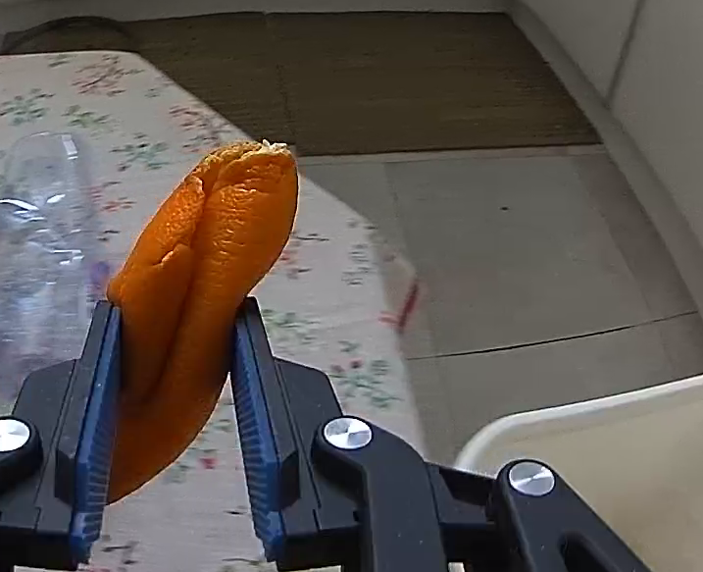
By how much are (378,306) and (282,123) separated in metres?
0.550

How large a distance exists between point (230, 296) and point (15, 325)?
0.589ft

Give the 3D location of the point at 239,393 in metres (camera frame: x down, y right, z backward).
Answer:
(0.018, -0.018, -0.100)

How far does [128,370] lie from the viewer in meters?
0.110

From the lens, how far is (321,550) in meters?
0.076

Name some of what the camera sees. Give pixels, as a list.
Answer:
- clear plastic bottle [42,251]
- smooth white plastic bin [650,516]

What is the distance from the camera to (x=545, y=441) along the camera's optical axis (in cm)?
30.1

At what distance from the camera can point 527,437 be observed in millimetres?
296

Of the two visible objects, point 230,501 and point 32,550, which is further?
point 230,501

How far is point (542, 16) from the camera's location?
0.909m

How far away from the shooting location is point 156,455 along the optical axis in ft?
0.387

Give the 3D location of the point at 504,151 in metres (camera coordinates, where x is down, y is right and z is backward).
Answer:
(-0.179, 0.224, -0.834)

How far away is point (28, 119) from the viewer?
384mm

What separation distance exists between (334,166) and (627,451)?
1.810ft

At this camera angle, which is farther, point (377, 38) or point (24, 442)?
point (377, 38)

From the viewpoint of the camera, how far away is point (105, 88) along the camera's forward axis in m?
0.420

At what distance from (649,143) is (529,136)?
0.670ft
